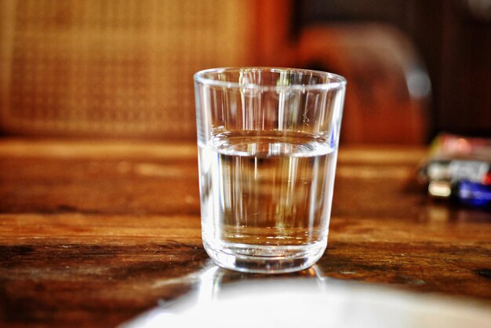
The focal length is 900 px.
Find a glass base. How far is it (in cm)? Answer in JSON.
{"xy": [264, 256], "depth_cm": 45.5}
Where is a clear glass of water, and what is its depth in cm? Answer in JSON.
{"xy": [267, 165], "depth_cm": 45.0}
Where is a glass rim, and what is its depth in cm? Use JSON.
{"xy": [233, 85], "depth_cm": 44.7}
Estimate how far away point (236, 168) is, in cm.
45.6
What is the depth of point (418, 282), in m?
0.450
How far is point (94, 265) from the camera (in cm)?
45.9
